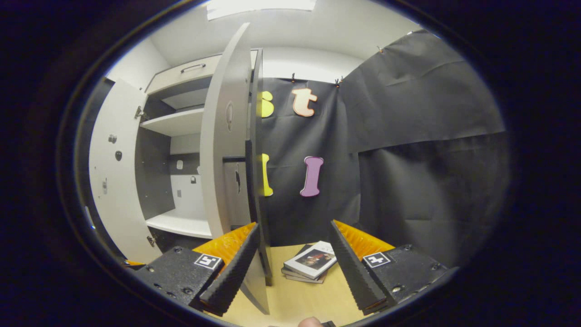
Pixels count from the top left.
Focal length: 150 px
[INFO] distance from camera to the spot at column 345, row 175: 97 cm
[INFO] distance from camera to the spot at column 279, row 61: 101 cm
[INFO] distance from camera to the spot at column 344, row 176: 97 cm
